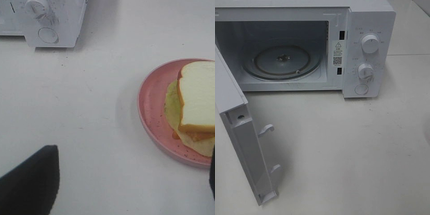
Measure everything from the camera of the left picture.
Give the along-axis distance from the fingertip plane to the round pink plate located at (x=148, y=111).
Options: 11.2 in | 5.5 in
11.2 in
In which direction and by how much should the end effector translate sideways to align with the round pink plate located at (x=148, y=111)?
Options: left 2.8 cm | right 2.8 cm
right 2.8 cm
